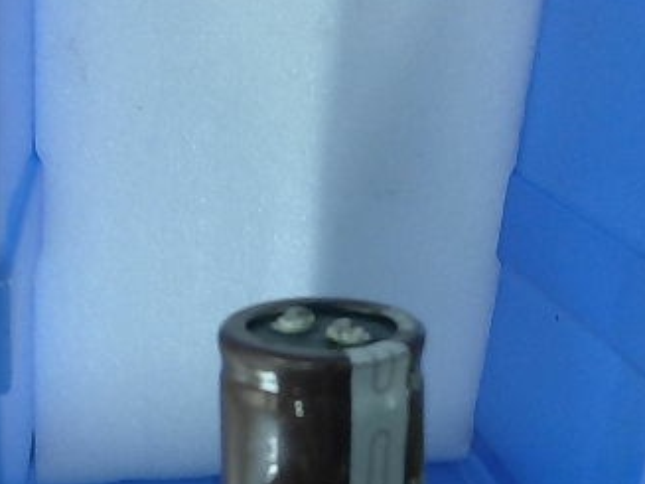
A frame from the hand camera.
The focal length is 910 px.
Which is further off, the blue bin near 598,263 or point 476,483?
Answer:
Point 476,483
Report the depth value at point 547,91.
Answer:
33.2 centimetres
is the camera less than 5.9 centimetres away from point 300,388
Answer:
No
